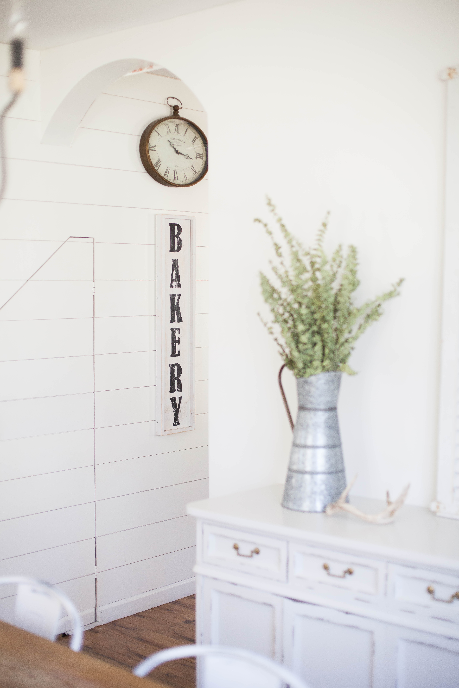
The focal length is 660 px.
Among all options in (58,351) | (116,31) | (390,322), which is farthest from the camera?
(58,351)

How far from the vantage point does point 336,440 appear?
1986mm

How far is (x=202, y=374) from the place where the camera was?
12.4 ft

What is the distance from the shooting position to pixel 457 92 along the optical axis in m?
1.88

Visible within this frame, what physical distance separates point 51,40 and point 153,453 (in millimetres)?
2097

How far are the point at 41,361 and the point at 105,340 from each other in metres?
0.37

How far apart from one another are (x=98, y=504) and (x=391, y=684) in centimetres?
205

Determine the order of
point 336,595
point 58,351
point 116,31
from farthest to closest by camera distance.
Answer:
point 58,351 → point 116,31 → point 336,595

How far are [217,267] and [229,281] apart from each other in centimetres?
8

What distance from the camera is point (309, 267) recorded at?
229 cm

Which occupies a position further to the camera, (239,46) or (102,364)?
(102,364)

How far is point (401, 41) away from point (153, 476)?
8.19 ft

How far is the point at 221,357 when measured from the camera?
2482mm

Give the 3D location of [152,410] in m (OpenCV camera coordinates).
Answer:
(-0.42, 0.37, 3.60)

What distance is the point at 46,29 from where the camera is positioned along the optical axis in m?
2.71

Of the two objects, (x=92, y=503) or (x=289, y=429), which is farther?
(x=92, y=503)

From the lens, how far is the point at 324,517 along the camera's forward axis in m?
1.91

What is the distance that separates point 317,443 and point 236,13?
5.04 ft

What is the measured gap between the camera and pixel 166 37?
2520 millimetres

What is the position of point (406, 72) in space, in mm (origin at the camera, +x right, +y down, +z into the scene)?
(537, -824, 1995)

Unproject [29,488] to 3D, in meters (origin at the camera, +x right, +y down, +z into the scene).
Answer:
(-0.96, 0.69, 3.15)

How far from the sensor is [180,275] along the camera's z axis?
365 cm
